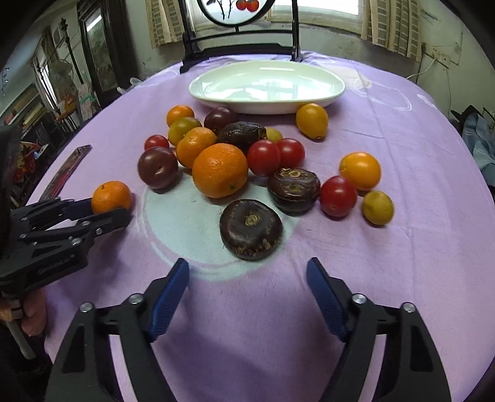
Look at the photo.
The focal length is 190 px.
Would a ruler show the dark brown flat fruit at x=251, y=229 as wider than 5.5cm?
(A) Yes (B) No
B
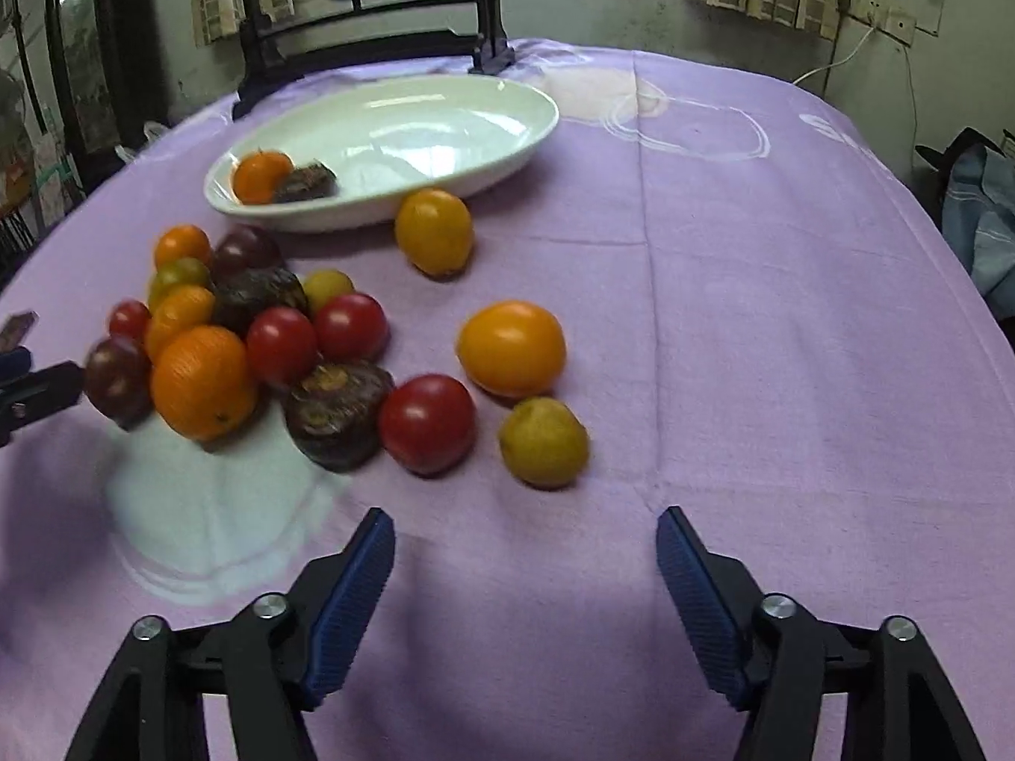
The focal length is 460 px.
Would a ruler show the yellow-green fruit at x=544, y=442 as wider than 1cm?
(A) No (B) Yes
B
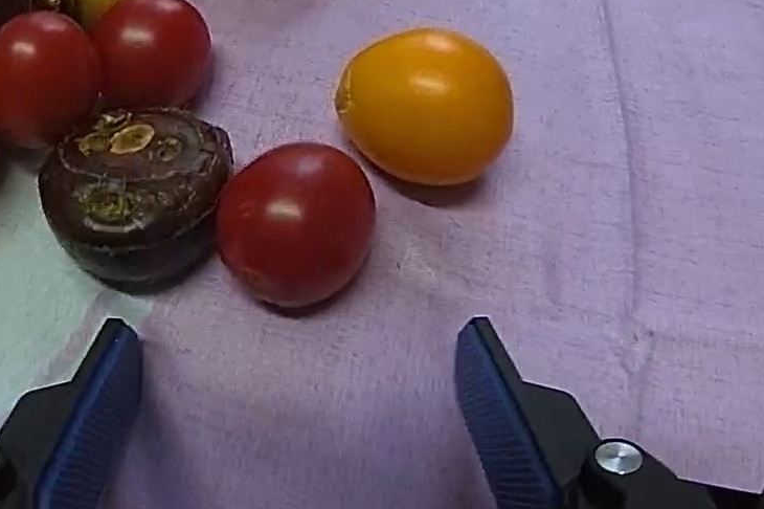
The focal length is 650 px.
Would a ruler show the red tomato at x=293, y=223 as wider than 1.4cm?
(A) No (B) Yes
B
